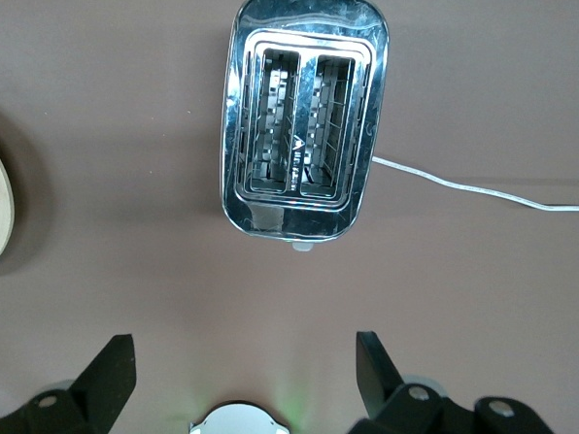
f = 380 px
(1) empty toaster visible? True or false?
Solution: true
